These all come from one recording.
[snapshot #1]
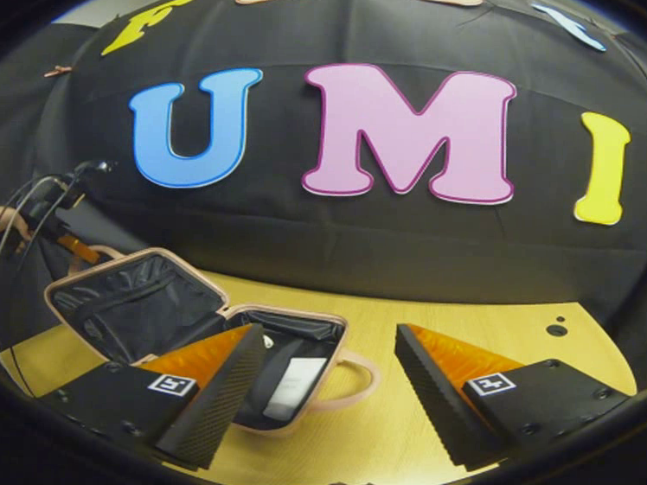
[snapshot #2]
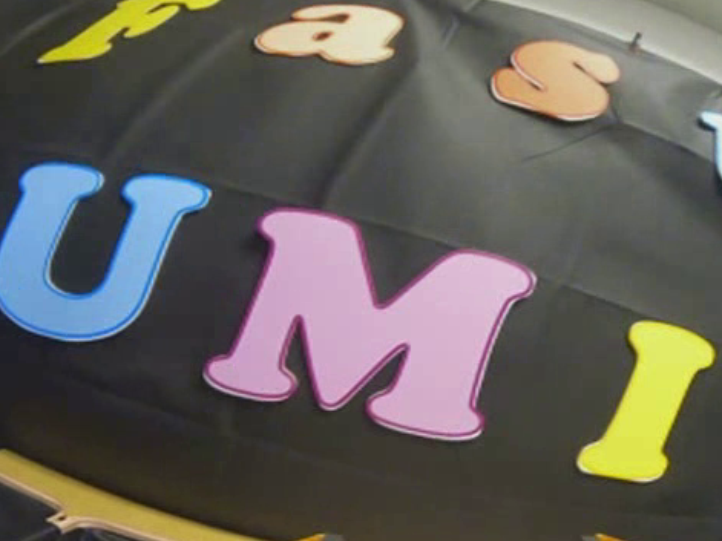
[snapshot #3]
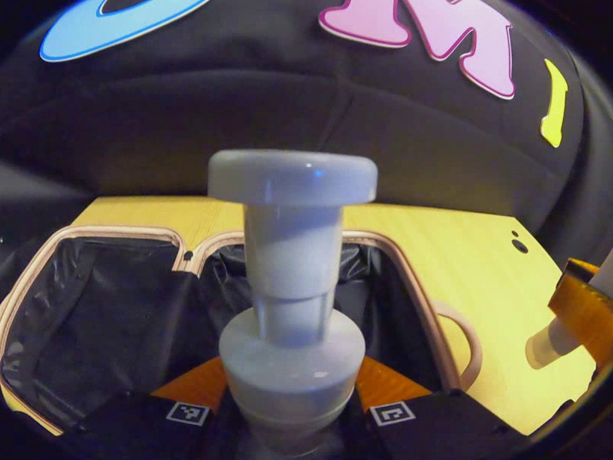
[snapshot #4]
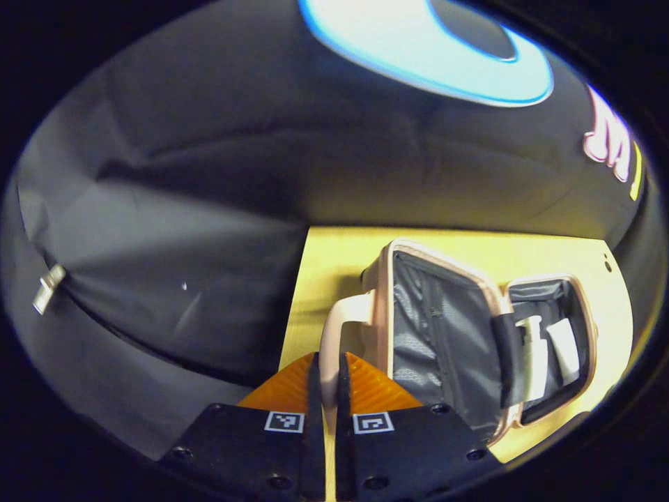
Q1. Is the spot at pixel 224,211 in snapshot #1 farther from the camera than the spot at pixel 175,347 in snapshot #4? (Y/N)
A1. Y

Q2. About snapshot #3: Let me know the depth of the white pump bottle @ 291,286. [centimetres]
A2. 6.3 centimetres

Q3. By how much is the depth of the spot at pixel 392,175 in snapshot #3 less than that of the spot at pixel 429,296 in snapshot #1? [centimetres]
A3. 16.5 centimetres

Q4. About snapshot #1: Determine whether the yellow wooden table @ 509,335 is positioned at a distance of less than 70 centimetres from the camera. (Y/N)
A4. Y

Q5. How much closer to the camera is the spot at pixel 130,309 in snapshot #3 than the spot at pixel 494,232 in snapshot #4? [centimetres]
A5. 26.6 centimetres

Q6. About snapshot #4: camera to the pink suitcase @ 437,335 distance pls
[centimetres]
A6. 24.3 centimetres

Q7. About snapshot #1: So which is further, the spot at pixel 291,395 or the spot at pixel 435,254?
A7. the spot at pixel 435,254

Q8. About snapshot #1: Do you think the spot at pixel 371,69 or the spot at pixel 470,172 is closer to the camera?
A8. the spot at pixel 371,69

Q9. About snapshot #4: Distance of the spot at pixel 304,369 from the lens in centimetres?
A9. 11.2 centimetres

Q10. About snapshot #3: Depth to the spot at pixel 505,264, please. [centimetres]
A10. 37.6 centimetres

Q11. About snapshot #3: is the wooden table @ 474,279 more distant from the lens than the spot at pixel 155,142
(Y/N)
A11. Y

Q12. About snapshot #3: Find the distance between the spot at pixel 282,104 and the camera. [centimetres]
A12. 27.1 centimetres

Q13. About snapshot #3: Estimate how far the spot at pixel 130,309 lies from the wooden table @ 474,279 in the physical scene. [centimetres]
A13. 48.4 centimetres

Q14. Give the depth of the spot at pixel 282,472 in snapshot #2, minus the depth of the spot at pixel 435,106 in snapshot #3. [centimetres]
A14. 30.7 centimetres

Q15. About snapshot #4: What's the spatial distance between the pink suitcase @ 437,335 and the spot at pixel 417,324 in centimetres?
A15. 3.3 centimetres

